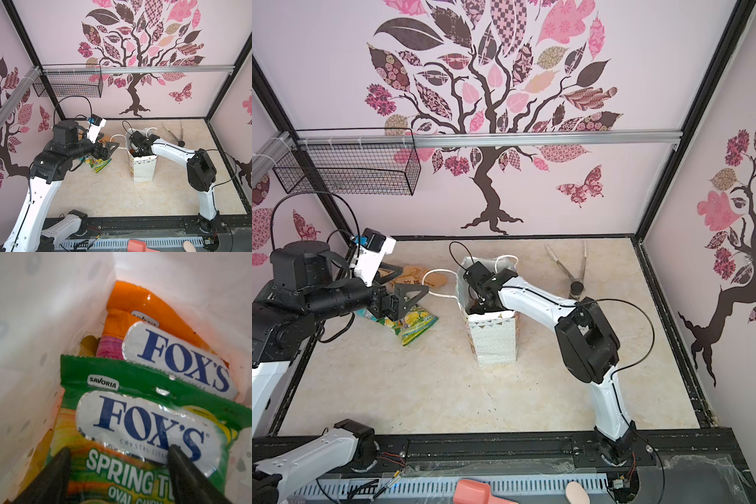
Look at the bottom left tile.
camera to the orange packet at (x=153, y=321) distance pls Estimated at 107 mm.
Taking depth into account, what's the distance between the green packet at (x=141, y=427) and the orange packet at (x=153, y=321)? Approximately 70 mm.
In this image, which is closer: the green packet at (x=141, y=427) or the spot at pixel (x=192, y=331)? The green packet at (x=141, y=427) sits closer.
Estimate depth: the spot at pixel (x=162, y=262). The camera is 62 mm from the spot at pixel (x=162, y=262).
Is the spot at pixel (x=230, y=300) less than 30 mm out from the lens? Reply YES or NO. NO
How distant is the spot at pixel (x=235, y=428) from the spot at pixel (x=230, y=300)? About 86 mm apart.
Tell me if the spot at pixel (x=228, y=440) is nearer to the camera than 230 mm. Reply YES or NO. YES
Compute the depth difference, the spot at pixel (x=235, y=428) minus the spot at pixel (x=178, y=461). The spot at pixel (x=235, y=428) sits 29 mm further back.
